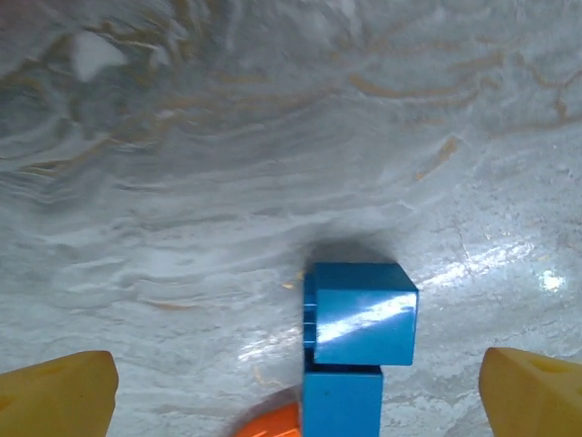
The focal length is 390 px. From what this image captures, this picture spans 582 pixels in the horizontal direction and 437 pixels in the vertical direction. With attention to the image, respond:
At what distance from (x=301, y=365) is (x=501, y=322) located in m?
0.10

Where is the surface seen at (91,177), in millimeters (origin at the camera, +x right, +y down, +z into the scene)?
(-88, -18, 170)

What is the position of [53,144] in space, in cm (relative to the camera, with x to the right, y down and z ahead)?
(-10.3, -3.2, 16.7)

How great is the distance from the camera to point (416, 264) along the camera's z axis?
173 mm

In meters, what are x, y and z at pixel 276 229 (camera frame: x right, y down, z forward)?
(-0.007, 0.005, 0.172)

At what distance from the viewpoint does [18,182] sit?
17.1 cm

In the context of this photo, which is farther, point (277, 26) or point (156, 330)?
point (156, 330)

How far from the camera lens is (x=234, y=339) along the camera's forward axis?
7.22 inches

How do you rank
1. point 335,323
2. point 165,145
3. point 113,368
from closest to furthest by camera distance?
point 113,368, point 335,323, point 165,145

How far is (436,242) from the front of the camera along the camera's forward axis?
17.1cm

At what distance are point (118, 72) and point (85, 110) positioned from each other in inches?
0.85

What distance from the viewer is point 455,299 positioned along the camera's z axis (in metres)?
0.18

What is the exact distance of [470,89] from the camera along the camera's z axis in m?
0.16

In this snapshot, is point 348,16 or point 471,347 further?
point 471,347

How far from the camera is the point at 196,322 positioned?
0.598 ft

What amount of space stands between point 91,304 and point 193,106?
105 mm

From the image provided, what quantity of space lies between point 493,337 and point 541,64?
0.394 feet

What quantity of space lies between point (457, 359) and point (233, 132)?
14.7 centimetres

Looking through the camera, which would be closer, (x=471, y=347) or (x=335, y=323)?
(x=335, y=323)

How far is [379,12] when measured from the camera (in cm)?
15.3

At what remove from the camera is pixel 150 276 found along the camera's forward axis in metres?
0.18

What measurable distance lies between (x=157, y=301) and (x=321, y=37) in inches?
5.37

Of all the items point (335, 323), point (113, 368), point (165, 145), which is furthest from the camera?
point (165, 145)
